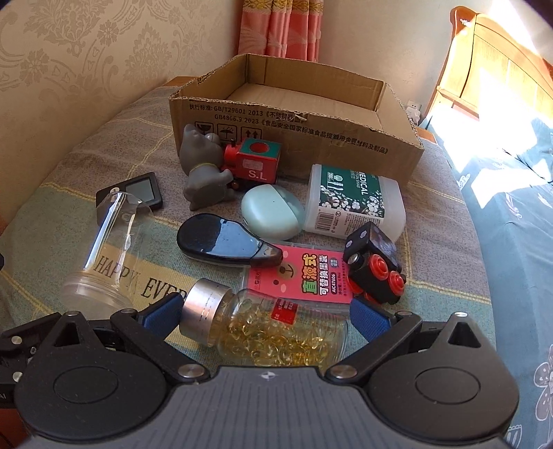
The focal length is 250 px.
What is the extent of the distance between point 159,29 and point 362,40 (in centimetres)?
111.7

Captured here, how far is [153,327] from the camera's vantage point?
9.6cm

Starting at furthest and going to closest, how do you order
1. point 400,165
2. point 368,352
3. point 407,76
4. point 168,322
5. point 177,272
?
1. point 407,76
2. point 400,165
3. point 177,272
4. point 168,322
5. point 368,352

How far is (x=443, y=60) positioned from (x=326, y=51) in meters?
0.657

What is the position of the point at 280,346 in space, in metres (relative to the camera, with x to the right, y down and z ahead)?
(0.006, 0.053, 0.116)

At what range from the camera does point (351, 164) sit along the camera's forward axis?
22.9cm

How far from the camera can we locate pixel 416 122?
1.164 m

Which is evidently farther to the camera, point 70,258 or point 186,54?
point 186,54

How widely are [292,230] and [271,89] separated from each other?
1.025 feet

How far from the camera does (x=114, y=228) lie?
0.532 ft

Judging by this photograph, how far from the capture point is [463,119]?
842 mm

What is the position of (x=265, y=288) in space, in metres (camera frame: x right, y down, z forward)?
(-0.001, 0.036, 0.177)

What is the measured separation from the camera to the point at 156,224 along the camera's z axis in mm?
216

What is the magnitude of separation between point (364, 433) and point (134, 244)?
195 millimetres

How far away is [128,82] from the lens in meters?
0.351

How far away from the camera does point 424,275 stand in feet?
0.673

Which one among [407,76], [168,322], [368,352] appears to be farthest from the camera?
[407,76]

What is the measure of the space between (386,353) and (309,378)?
0.083 feet

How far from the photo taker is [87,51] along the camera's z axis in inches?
8.90

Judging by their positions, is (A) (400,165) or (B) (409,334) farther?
(A) (400,165)

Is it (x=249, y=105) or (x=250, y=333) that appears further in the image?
(x=249, y=105)

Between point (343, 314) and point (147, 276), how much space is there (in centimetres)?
15.1

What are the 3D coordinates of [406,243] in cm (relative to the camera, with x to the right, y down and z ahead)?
(13.7, 0.6, 22.7)
